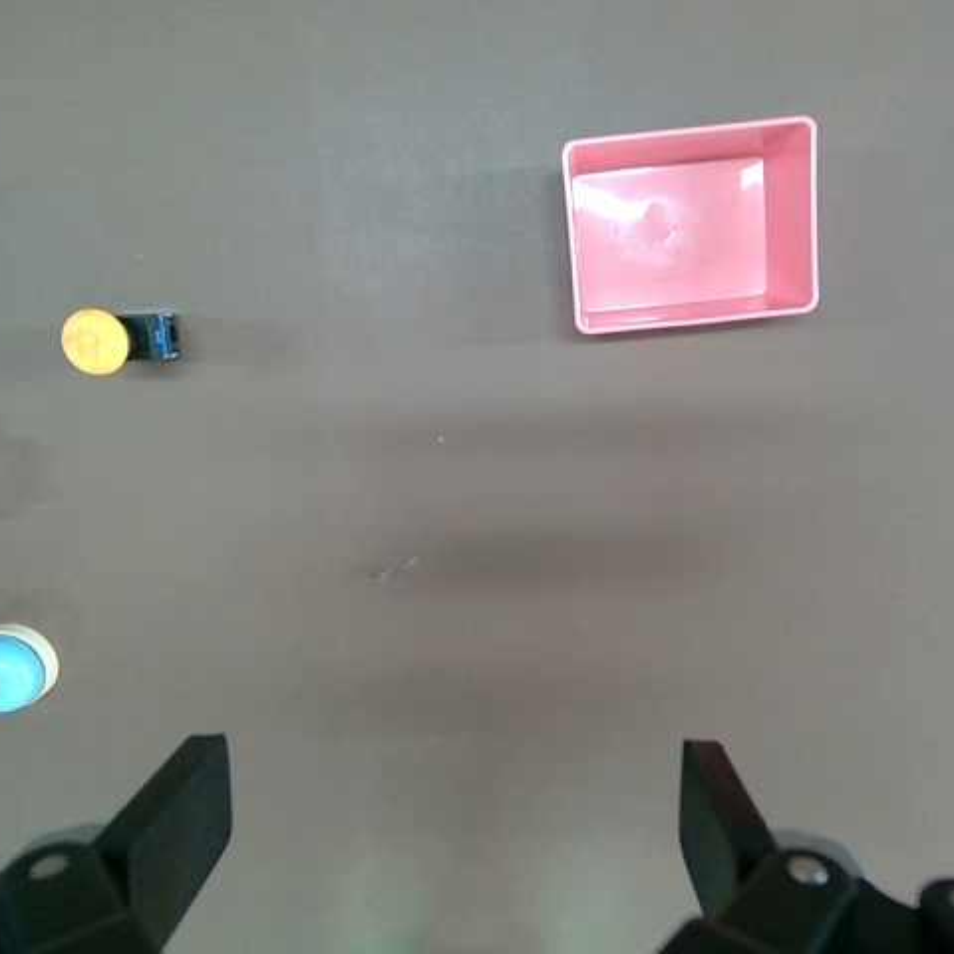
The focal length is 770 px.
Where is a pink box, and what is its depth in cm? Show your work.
Location: (692, 219)
Edges: (571, 237), (815, 214)
Size in pixels = sqrt((815 - 571)^2 + (237 - 214)^2) = 245 px
True size ≈ 15.1 cm
Depth = focal length * true size / size in pixels = 770 * 15.1 / 245 = 47.5 cm
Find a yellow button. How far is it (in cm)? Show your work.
Location: (96, 338)
Edges: (70, 317), (121, 367)
Size in pixels = sqrt((121 - 70)^2 + (367 - 317)^2) = 71 px
True size ≈ 4.1 cm
Depth = focal length * true size / size in pixels = 770 * 4.1 / 71 = 44.5 cm
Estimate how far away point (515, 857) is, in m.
0.628
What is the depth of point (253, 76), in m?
0.487
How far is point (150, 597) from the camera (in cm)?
57.2
